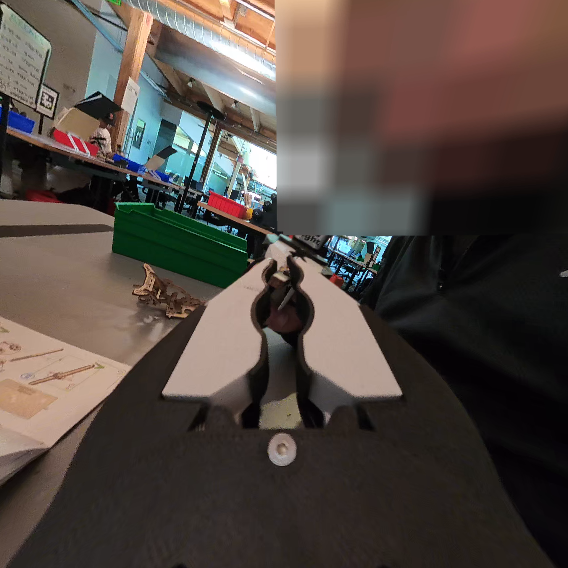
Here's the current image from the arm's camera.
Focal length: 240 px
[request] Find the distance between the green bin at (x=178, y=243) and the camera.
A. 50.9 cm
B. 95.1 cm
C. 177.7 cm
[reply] A
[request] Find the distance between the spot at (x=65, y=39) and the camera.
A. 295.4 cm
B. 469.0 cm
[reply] B
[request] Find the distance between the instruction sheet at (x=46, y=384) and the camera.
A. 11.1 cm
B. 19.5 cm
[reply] B
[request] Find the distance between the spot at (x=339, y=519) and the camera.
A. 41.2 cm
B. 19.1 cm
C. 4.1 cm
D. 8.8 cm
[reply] C
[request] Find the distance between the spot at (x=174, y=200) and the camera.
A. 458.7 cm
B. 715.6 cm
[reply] A
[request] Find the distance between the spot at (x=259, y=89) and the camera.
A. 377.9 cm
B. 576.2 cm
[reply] A
